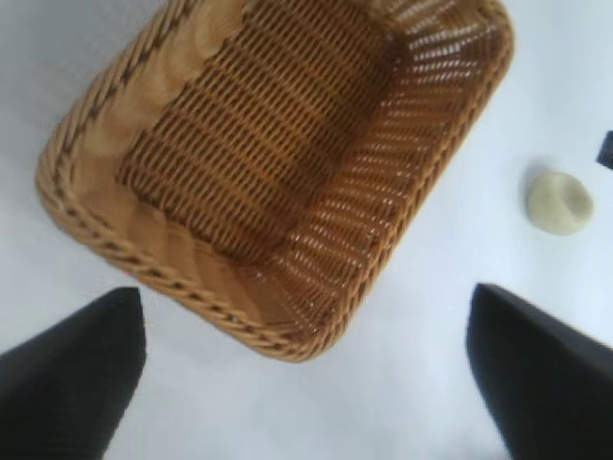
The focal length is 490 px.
How far does the spot at column 434, row 411 sit from the spot at column 246, row 414? Measure in centimeters. No need to be exact. Leave out the unit.
18
Along the viewing direction, how far away is the spot at column 336, row 73? Measure in centimeters. No need to be exact. Leave out the unit.
36
What is the depth value of the basket @ column 206, row 308? Measure in centimeters. No need to be exact. Leave out the unit.
25
